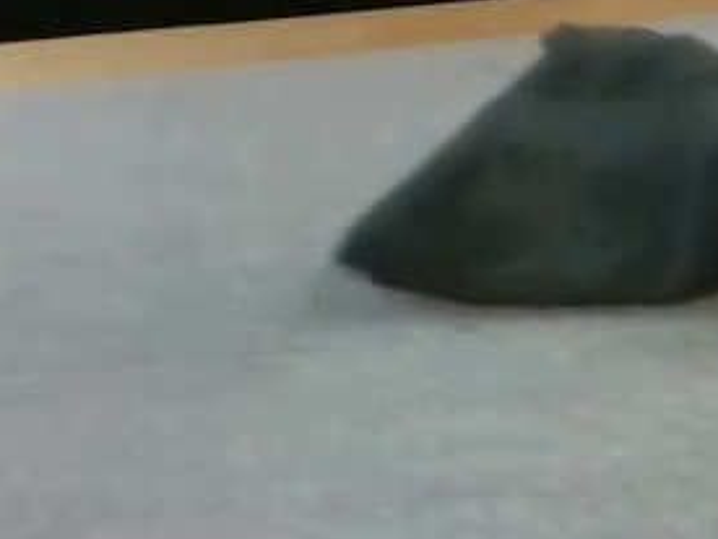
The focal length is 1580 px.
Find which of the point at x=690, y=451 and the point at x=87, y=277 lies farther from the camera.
point at x=87, y=277
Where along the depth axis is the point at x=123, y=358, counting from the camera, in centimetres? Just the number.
63.1
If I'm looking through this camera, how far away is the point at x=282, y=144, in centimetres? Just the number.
70.7
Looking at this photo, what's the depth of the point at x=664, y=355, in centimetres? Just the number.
55.6
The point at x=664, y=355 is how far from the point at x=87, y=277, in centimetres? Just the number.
25.0
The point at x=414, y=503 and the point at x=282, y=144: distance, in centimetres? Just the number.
22.3
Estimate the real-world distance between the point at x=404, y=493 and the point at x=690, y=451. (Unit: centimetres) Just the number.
9.9
